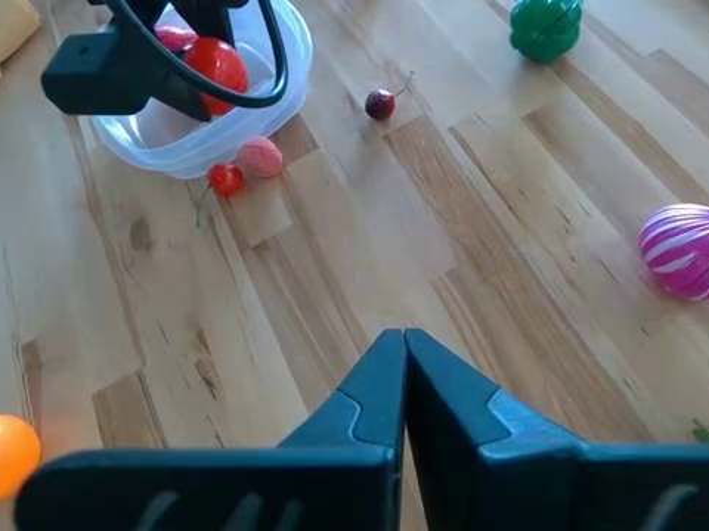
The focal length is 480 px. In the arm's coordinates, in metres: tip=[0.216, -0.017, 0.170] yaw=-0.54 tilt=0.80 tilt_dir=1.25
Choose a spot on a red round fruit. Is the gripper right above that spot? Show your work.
Red round fruit: pixel (213, 59)
Going straight down, the gripper lands at: (446, 430)
Offset right in the picture ≈ -0.126 m
Offset up in the picture ≈ 0.216 m
Picture right, in the arm's axes = (cos(yaw), sin(yaw)) = (cos(-0.54), sin(-0.54)) = (0.858, -0.514)
Picture up, in the arm's axes = (-sin(yaw), cos(yaw)) = (0.514, 0.858)
Move = offset right × picture right + offset up × picture up = -0.126 × (0.858, -0.514) + 0.216 × (0.514, 0.858) = (0.003, 0.250) m
Target = tip + move = (0.216, -0.017) + (0.003, 0.250) = (0.219, 0.233) m
Distance to move = √(0.003² + 0.250²) = 0.250 m
Lined up (within 0.02 m)? 0.250 ≥ 0.02, so no
